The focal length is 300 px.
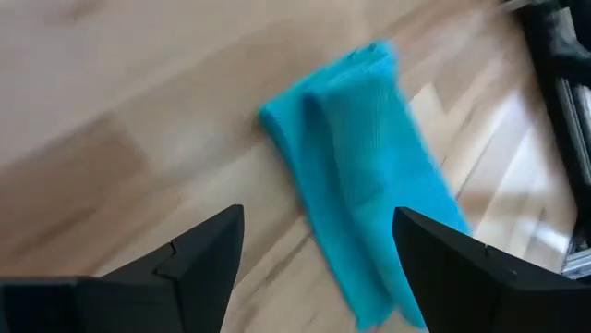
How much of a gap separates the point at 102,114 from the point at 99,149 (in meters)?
0.013

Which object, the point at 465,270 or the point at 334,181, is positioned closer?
the point at 465,270

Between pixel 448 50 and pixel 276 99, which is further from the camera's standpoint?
pixel 448 50

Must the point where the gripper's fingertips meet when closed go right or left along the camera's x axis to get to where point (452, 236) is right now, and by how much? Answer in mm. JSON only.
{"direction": "right", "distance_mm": 31}

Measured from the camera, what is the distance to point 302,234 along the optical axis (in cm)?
15.6

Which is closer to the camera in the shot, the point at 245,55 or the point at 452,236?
the point at 452,236

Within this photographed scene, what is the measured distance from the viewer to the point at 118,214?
110 mm

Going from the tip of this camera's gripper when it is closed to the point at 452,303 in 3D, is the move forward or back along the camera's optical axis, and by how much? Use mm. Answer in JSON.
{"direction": "back", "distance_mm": 37}

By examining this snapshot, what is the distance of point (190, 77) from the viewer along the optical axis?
12.9 centimetres

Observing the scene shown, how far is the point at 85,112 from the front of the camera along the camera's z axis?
10.6 centimetres

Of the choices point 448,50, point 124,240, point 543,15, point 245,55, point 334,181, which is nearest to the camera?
point 124,240

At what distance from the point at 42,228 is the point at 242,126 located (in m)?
0.083

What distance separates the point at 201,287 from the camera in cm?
6.9

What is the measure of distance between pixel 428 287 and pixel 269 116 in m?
0.100

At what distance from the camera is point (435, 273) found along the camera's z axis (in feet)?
0.260

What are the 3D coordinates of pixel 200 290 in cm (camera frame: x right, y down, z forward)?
(-2.2, 2.8, 6.8)

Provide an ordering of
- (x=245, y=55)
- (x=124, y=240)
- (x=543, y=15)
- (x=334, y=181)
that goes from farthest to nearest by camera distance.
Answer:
(x=543, y=15)
(x=334, y=181)
(x=245, y=55)
(x=124, y=240)

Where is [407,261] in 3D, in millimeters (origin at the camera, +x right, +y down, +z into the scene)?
(35, 29, 94)

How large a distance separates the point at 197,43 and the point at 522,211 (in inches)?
14.09

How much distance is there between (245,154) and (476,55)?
262 mm

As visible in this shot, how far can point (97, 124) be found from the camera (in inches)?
4.26

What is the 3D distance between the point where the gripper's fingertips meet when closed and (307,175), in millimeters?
52

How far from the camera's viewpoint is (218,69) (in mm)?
136

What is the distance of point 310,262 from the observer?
0.158 meters

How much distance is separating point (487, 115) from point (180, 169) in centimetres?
28.9

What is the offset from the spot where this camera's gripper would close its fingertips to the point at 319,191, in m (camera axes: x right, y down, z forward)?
(0.002, -0.007, 0.053)

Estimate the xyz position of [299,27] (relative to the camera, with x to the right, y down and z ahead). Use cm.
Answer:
(0.1, -7.8, 16.4)
